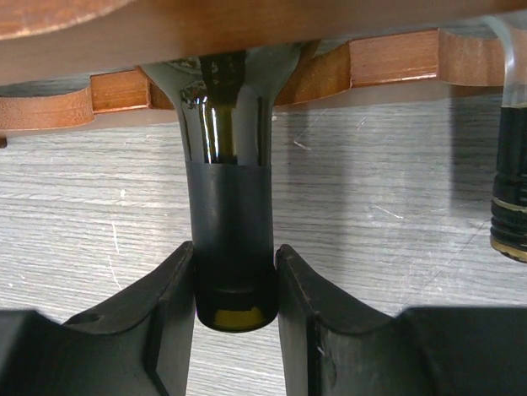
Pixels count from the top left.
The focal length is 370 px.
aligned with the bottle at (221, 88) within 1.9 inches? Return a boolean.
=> false
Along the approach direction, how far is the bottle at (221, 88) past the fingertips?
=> About 10 millimeters, forward only.
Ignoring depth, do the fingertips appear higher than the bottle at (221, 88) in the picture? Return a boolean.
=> False.
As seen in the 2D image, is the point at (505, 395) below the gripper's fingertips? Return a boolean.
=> True.
